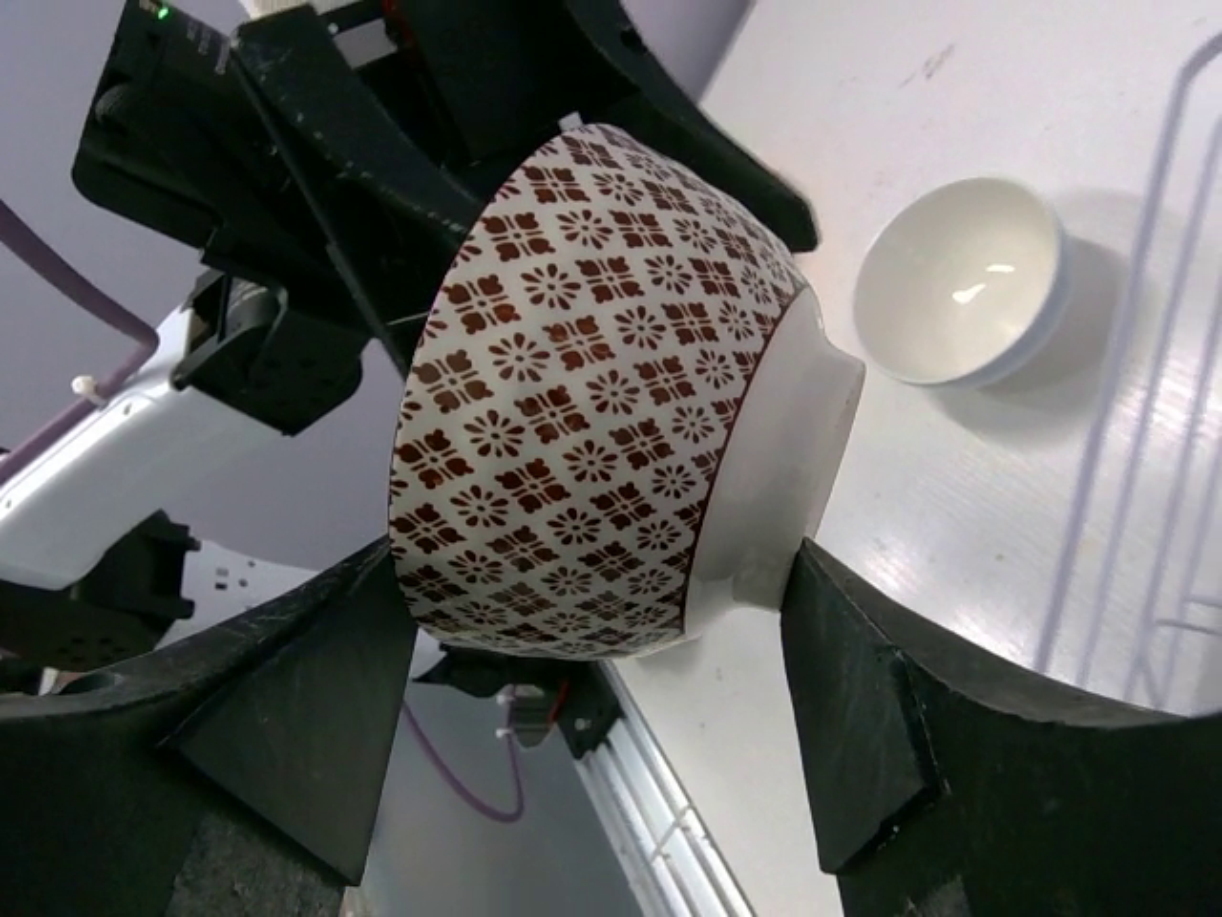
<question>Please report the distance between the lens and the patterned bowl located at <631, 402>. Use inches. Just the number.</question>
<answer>4.6</answer>
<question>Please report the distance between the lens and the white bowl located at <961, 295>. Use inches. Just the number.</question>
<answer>17.4</answer>
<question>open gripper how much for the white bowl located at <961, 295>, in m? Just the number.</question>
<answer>0.117</answer>
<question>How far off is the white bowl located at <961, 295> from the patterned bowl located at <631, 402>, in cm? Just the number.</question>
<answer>39.0</answer>
